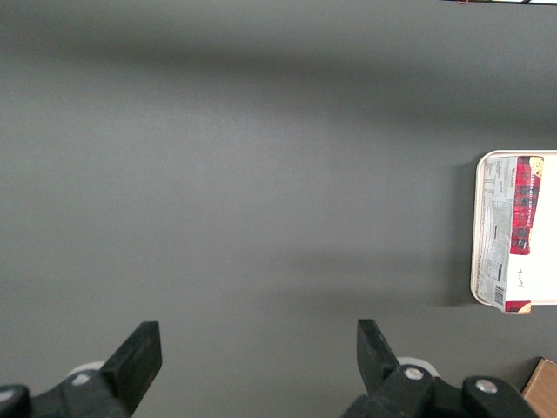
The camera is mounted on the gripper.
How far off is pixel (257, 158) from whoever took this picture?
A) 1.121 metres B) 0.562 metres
B) 0.562 metres
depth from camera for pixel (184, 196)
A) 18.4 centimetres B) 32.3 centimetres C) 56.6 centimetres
C) 56.6 centimetres
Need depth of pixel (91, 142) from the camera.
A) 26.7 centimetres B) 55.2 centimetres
B) 55.2 centimetres
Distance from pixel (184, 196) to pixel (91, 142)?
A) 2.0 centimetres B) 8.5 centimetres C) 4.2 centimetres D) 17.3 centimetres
D) 17.3 centimetres
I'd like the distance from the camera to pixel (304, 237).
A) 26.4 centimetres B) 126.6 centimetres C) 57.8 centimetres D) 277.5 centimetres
C) 57.8 centimetres
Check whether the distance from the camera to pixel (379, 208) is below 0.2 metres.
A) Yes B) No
B) No
